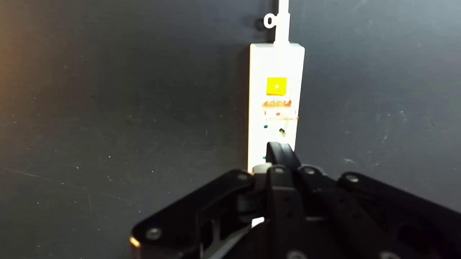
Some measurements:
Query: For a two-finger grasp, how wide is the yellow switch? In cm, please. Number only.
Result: 2.1
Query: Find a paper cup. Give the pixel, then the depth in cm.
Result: paper cup not found
